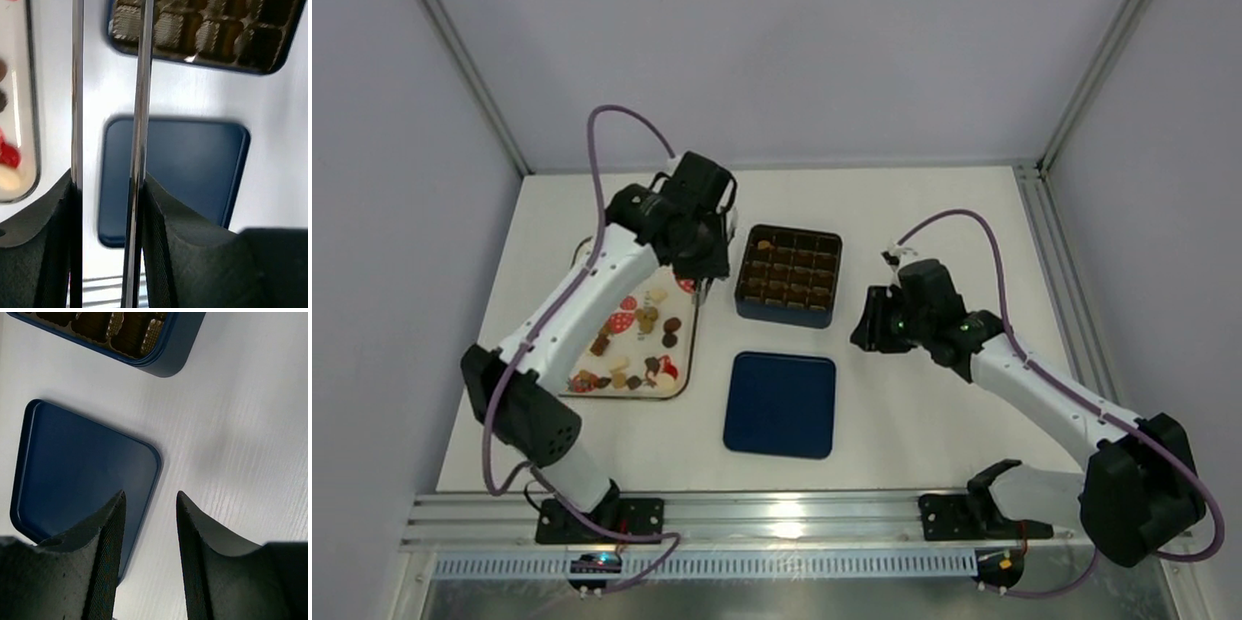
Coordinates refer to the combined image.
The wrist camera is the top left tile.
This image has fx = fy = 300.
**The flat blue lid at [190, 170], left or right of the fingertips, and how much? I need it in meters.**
0.105 m to the right, approximately.

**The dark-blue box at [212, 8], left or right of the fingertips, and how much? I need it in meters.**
0.102 m to the right, approximately.

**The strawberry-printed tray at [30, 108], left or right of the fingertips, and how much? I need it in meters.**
0.089 m to the left, approximately.

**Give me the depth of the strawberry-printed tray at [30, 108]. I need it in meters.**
Roughly 0.340 m.

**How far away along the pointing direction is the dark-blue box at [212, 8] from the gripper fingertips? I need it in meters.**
Roughly 0.202 m.

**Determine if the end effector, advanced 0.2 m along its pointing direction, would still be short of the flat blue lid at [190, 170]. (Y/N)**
N

